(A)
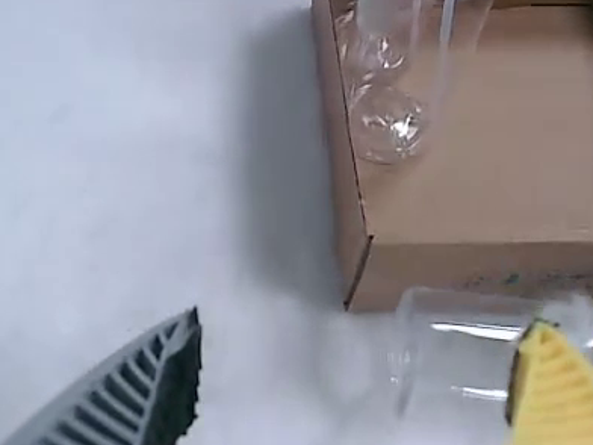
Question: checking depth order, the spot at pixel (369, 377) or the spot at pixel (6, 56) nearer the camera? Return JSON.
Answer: {"value": "spot at pixel (369, 377)"}

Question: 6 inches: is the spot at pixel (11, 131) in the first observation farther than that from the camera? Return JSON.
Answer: {"value": true}

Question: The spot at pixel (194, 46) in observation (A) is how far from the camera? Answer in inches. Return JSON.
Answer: {"value_in": 11.0}

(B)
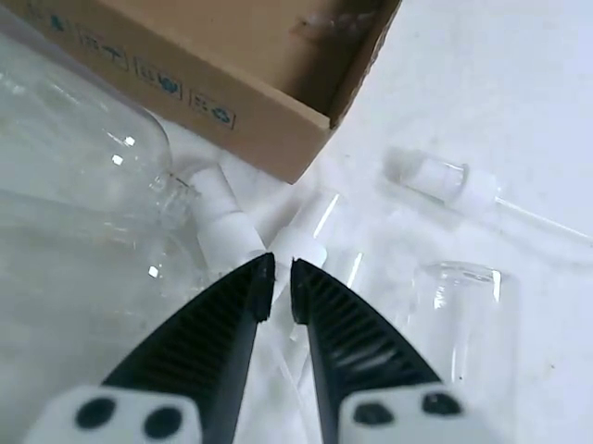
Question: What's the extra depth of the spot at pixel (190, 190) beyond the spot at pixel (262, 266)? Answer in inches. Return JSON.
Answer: {"value_in": 1.4}

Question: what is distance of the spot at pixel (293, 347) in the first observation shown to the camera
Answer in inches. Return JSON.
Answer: {"value_in": 8.9}

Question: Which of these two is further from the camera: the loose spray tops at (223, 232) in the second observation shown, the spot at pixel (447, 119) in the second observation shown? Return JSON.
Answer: {"value": "spot at pixel (447, 119) in the second observation shown"}

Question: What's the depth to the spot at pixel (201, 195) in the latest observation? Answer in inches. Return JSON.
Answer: {"value_in": 6.3}

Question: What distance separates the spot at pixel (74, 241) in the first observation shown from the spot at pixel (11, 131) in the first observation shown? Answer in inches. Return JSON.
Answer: {"value_in": 2.2}

